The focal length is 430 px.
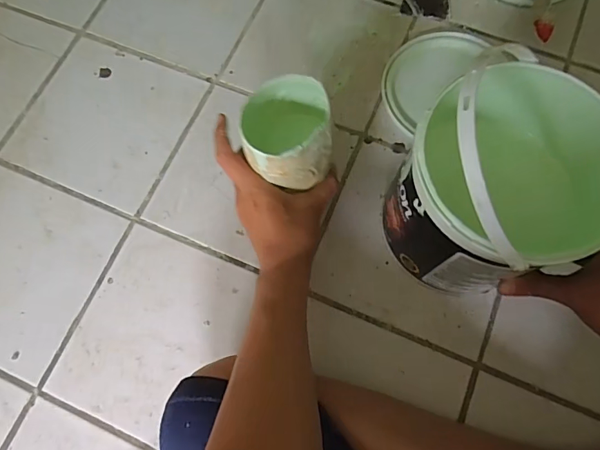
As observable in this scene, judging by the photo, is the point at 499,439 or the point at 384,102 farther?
the point at 384,102

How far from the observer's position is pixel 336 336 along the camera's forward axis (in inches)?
18.91

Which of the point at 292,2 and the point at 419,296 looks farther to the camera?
the point at 292,2

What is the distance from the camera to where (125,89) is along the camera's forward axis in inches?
23.40

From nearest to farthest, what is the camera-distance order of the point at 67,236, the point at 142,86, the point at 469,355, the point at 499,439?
the point at 499,439
the point at 469,355
the point at 67,236
the point at 142,86

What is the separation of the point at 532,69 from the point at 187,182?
393mm

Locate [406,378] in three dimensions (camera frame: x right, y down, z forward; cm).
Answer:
(11.6, 16.6, 47.3)

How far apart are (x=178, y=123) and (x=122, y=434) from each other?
1.233 feet

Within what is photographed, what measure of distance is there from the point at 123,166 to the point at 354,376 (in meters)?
0.382

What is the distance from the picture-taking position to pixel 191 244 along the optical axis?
0.521 meters

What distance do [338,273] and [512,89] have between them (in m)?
0.260

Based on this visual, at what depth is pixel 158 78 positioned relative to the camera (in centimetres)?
59.8

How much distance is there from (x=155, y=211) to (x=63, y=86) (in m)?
0.238

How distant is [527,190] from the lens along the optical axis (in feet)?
1.475

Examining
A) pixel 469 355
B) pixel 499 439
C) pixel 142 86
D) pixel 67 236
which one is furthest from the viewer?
pixel 142 86

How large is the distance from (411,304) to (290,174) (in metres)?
0.216

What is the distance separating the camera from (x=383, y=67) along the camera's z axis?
593 mm

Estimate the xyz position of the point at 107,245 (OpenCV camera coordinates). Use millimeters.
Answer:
(-233, 25, 521)

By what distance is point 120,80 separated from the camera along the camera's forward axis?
1.967 feet

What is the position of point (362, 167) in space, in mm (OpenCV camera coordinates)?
(80, -74, 557)

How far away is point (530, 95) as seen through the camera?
0.412 m

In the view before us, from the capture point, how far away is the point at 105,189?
1.790 feet

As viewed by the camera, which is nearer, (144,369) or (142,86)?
(144,369)
